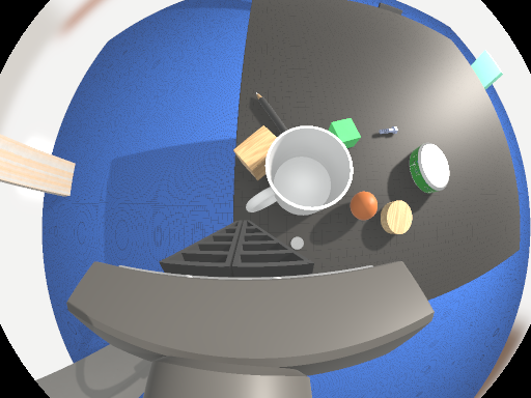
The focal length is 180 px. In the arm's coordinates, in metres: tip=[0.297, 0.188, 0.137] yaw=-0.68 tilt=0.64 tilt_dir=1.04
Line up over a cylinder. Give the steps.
Cylinder: at (396, 217)
Going straight down, the gripper lands at: (266, 227)
Offset right in the picture ≈ 0.195 m
Offset up in the picture ≈ 0.002 m
Picture right, in the arm's axes = (cos(yaw), sin(yaw)) = (cos(-0.68), sin(-0.68)) = (0.778, -0.629)
Picture up, in the arm's axes = (-sin(yaw), cos(yaw)) = (0.629, 0.778)
Move = offset right * picture right + offset up * picture up = 0.195 * (0.778, -0.629) + 0.002 * (0.629, 0.778) = (0.153, -0.121) m
New position = tip + move = (0.297, 0.188) + (0.153, -0.121) = (0.450, 0.067) m
Length of the move = sqrt(0.153^2 + (-0.121)^2) = 0.195 m
Lined up before the move (within 0.02 m)? 0.195 >= 0.02, so no
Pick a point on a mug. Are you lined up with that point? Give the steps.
Mug: at (305, 171)
Going straight down, the gripper lands at: (266, 227)
Offset right in the picture ≈ 0.060 m
Offset up in the picture ≈ 0.078 m
Picture right, in the arm's axes = (cos(yaw), sin(yaw)) = (cos(-0.68), sin(-0.68)) = (0.778, -0.629)
Picture up, in the arm's axes = (-sin(yaw), cos(yaw)) = (0.629, 0.778)
Move = offset right * picture right + offset up * picture up = 0.060 * (0.778, -0.629) + 0.078 * (0.629, 0.778) = (0.096, 0.023) m
New position = tip + move = (0.297, 0.188) + (0.096, 0.023) = (0.393, 0.211) m
Length of the move = sqrt(0.096^2 + 0.023^2) = 0.099 m
Lined up (within 0.02 m)? 0.099 >= 0.02, so no
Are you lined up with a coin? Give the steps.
Coin: at (297, 243)
Going straight down, the gripper lands at: (266, 227)
Offset right in the picture ≈ 0.043 m
Offset up in the picture ≈ -0.024 m
Picture right, in the arm's axes = (cos(yaw), sin(yaw)) = (cos(-0.68), sin(-0.68)) = (0.778, -0.629)
Picture up, in the arm's axes = (-sin(yaw), cos(yaw)) = (0.629, 0.778)
Move = offset right * picture right + offset up * picture up = 0.043 * (0.778, -0.629) + (-0.024) * (0.629, 0.778) = (0.018, -0.046) m
New position = tip + move = (0.297, 0.188) + (0.018, -0.046) = (0.315, 0.142) m
Length of the move = sqrt(0.018^2 + (-0.046)^2) = 0.049 m
Lined up (within 0.02 m)? 0.049 >= 0.02, so no
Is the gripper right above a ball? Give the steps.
Ball: at (363, 205)
Going straight down, the gripper lands at: (266, 227)
Offset right in the picture ≈ 0.130 m
Offset up in the picture ≈ 0.020 m
Picture right, in the arm's axes = (cos(yaw), sin(yaw)) = (cos(-0.68), sin(-0.68)) = (0.778, -0.629)
Picture up, in the arm's axes = (-sin(yaw), cos(yaw)) = (0.629, 0.778)
Move = offset right * picture right + offset up * picture up = 0.130 * (0.778, -0.629) + 0.020 * (0.629, 0.778) = (0.114, -0.066) m
New position = tip + move = (0.297, 0.188) + (0.114, -0.066) = (0.411, 0.122) m
Length of the move = sqrt(0.114^2 + (-0.066)^2) = 0.132 m
Lined up (within 0.02 m)? 0.132 >= 0.02, so no
